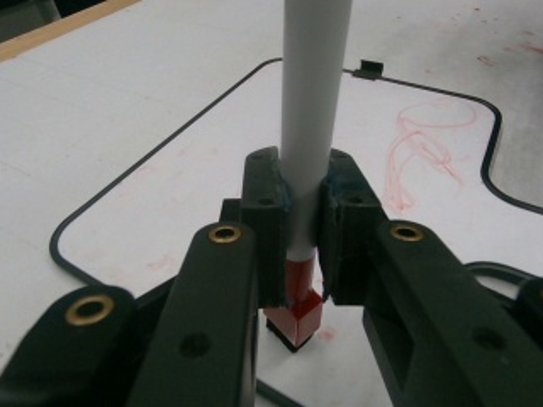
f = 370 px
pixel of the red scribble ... 416,160
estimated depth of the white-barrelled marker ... 81 millimeters
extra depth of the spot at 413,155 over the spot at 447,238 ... 37 millimeters
